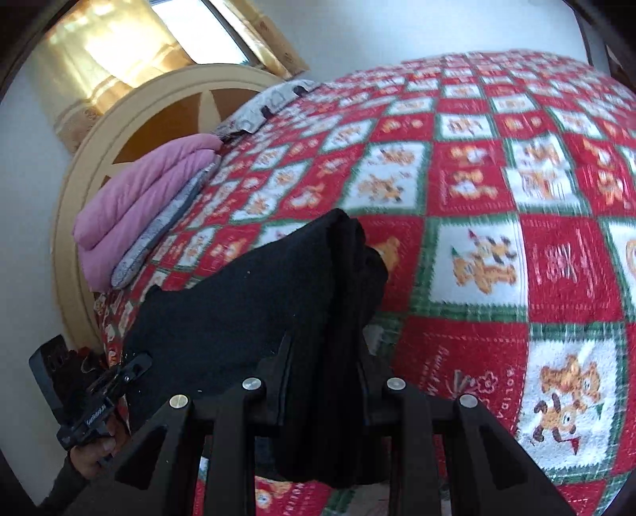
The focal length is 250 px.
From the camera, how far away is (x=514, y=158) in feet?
0.60

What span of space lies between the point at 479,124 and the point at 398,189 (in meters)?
0.20

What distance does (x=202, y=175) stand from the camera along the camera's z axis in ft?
2.08

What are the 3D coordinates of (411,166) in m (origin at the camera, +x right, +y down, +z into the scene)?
(0.103, -0.121, 0.245)

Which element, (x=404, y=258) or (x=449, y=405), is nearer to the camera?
(x=449, y=405)

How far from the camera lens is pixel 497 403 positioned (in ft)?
0.30

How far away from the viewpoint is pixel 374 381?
0.246 ft

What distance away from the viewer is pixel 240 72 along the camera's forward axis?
39.80 inches

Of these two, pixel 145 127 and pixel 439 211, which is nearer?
pixel 439 211

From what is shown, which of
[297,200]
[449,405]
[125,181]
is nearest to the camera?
[449,405]

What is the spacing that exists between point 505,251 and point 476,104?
338mm

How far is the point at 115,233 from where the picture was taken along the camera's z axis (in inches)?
18.09

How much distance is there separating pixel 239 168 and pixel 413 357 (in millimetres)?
575

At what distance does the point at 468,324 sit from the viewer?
12.8cm

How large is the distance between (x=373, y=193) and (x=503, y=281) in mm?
158

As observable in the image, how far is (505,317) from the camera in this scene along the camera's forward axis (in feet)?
0.39

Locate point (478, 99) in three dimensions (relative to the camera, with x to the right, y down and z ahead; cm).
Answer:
(29.0, -32.0, 28.9)
